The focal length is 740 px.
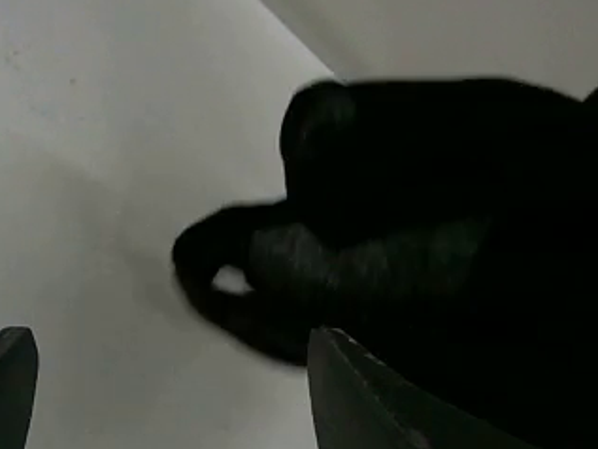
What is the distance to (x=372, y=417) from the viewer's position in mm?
98

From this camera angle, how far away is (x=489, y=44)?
0.741 m

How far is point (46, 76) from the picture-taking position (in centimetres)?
39.8

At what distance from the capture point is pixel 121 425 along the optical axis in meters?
0.377

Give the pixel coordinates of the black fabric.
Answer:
(489, 253)

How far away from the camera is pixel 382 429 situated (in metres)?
0.094

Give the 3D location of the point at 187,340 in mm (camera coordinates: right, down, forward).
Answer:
(-68, 71, 441)

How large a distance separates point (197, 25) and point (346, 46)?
8.88 inches

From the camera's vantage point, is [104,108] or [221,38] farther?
[221,38]

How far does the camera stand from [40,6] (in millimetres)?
408

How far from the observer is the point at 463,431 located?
92 mm

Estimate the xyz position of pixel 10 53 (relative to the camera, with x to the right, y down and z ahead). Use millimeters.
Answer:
(-154, -92, 380)

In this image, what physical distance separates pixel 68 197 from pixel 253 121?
218mm

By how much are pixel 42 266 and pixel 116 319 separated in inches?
2.16

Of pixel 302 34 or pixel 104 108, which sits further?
pixel 302 34

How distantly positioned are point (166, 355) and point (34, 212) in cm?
11.6

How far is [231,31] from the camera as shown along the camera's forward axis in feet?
1.917

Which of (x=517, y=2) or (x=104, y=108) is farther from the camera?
(x=517, y=2)
